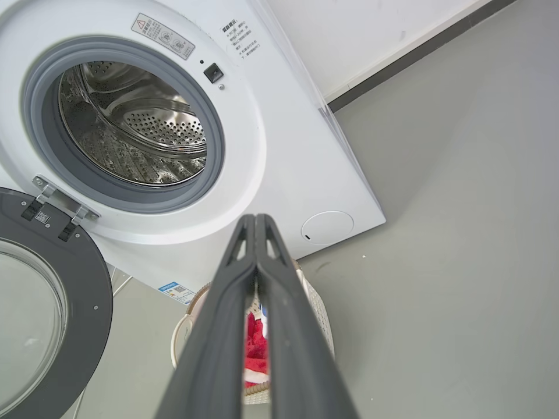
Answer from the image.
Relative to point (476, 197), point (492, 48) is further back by 22.2 cm.
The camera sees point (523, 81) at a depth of 71.0 cm.
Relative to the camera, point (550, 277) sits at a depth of 46.4 cm.
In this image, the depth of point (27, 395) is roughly 44.7 cm.
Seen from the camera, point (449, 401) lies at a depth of 43.9 cm.
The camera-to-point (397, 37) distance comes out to 93.1 cm.
